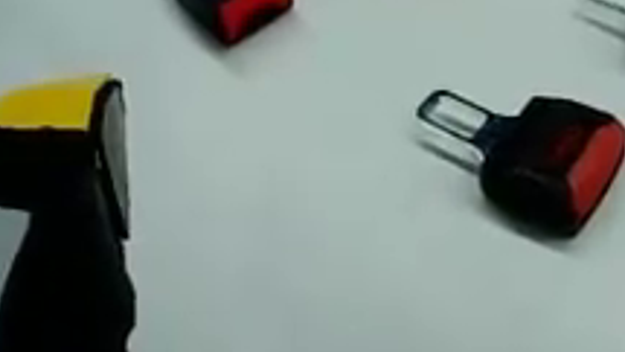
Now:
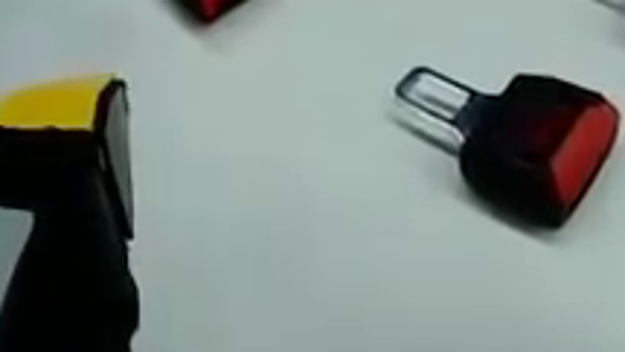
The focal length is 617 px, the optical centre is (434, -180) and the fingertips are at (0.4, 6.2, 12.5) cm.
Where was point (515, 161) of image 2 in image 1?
[534, 176]
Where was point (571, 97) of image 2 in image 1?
[584, 118]
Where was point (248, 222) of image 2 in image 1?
[274, 235]
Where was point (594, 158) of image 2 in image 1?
[605, 174]
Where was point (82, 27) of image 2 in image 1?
[100, 45]
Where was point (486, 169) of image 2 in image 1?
[504, 184]
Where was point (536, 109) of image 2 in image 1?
[552, 128]
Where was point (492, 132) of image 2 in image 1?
[511, 150]
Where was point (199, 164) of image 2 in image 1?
[217, 179]
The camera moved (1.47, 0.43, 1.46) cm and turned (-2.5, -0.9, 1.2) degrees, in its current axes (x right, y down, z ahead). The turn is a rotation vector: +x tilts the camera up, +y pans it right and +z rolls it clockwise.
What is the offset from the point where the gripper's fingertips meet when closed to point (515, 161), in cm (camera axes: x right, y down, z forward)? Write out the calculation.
Match in image 1: (534, 176)
Lens distortion: too large to triangulate
Depth by eye ≈ 18.8 cm
Right of the camera ≈ 2.8 cm
Down from the camera ≈ 11.8 cm
Offset = (right, down, depth) - fingertips = (2.8, 11.8, 18.8) - (0.4, 6.2, 12.5) = (2.4, 5.6, 6.3) cm
Between the fingers? no
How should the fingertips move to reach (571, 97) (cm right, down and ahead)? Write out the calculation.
Match in image 1: (584, 118)
Lens distortion: too large to triangulate
Depth by eye ≈ 20.8 cm
Right of the camera ≈ 5.1 cm
Down from the camera ≈ 10.3 cm
Offset = (right, down, depth) - fingertips = (5.1, 10.3, 20.8) - (0.4, 6.2, 12.5) = (4.7, 4.1, 8.3) cm
Between the fingers? no
